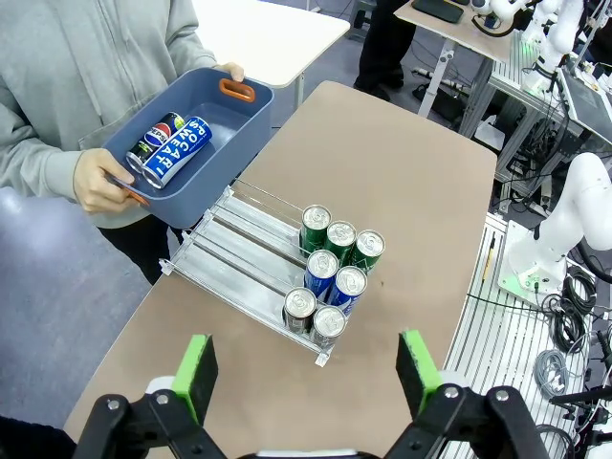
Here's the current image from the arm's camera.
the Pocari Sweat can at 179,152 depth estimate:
20.7 in
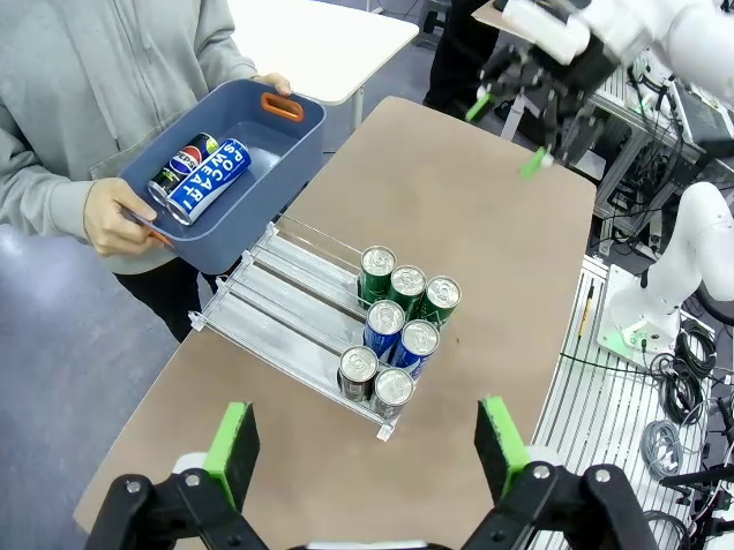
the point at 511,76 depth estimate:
15.4 in
